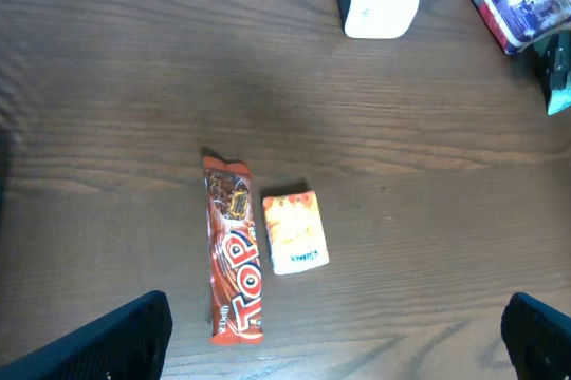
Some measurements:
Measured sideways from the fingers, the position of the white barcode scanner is 0.050 meters right.
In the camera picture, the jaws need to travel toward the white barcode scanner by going up.
